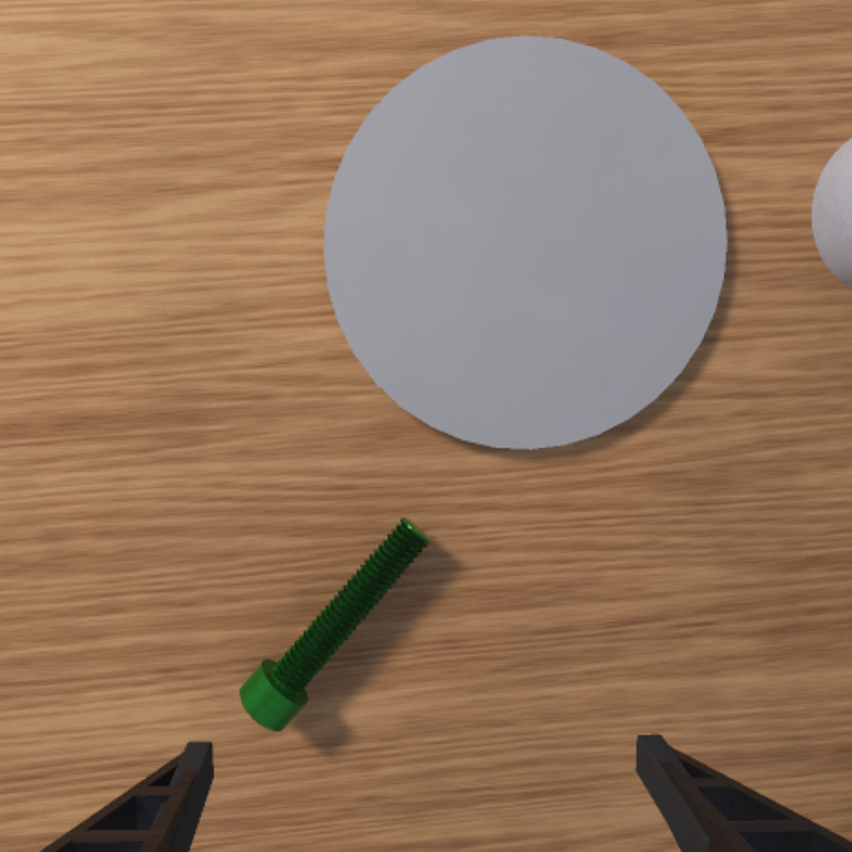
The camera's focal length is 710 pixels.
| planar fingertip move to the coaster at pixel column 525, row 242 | right 29 millimetres and up 103 millimetres |
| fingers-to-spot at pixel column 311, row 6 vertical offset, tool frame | up 161 millimetres |
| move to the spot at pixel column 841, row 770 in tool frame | right 122 millimetres, down 42 millimetres and forward 57 millimetres |
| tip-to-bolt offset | left 25 millimetres, up 1 millimetre and forward 41 millimetres |
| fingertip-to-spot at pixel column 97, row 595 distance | 98 millimetres |
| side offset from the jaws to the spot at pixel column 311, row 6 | left 25 millimetres |
